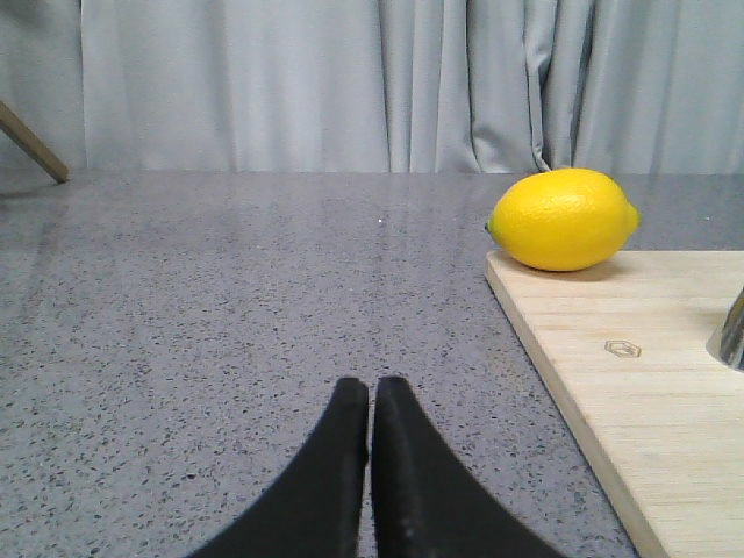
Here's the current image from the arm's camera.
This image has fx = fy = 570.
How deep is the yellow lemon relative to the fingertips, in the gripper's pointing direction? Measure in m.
0.234 metres
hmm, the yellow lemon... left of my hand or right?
right
